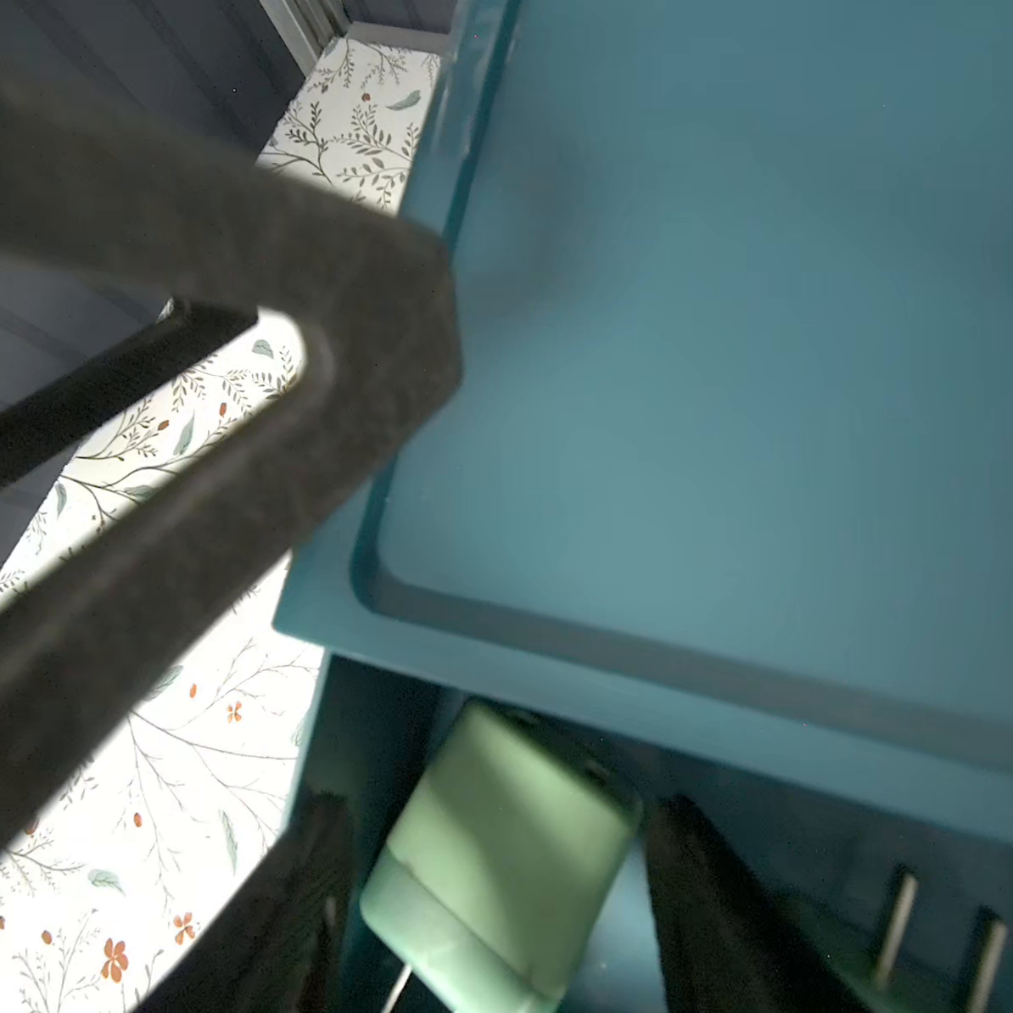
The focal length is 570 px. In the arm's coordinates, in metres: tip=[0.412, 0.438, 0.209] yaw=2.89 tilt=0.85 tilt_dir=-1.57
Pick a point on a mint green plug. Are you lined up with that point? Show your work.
Mint green plug: pixel (500, 857)
Where the gripper would land if lowered straight down: (526, 817)
Offset right in the picture: about -0.005 m
Offset up in the picture: about -0.006 m
Picture right, in the arm's axes = (cos(yaw), sin(yaw)) = (cos(2.89), sin(2.89)) = (-0.969, 0.249)
Picture up, in the arm's axes = (-sin(yaw), cos(yaw)) = (-0.249, -0.969)
Move = offset right * picture right + offset up * picture up = -0.005 * (-0.969, 0.249) + (-0.006) * (-0.249, -0.969) = (0.006, 0.005) m
Goal = tip + move = (0.412, 0.438) + (0.006, 0.005) = (0.418, 0.443) m
Distance to move = sqrt(0.006^2 + 0.005^2) = 0.008 m
Lined up (within 0.02 m)? 0.008 < 0.02, so yes
